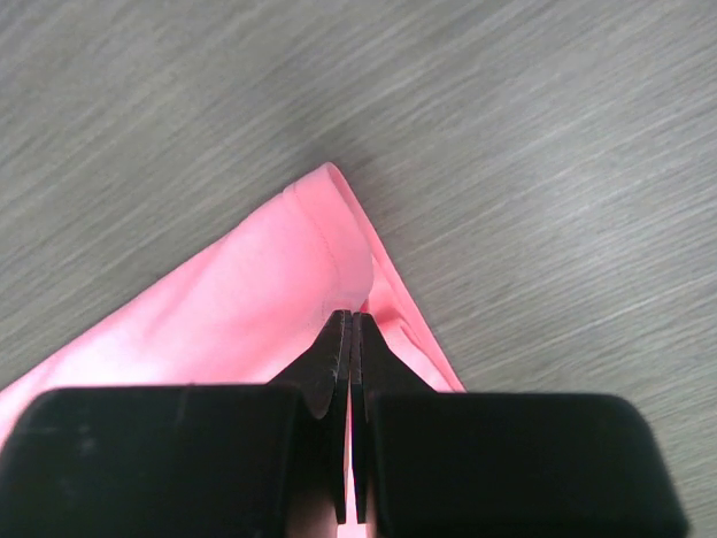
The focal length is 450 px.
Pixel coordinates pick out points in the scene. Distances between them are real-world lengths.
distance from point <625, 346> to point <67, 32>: 0.285 meters.
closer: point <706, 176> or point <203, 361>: Point <706, 176>.
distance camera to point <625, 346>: 0.203 meters.
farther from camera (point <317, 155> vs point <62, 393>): Point <317, 155>.
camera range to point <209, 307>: 0.218 meters.
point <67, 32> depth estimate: 0.195 meters.
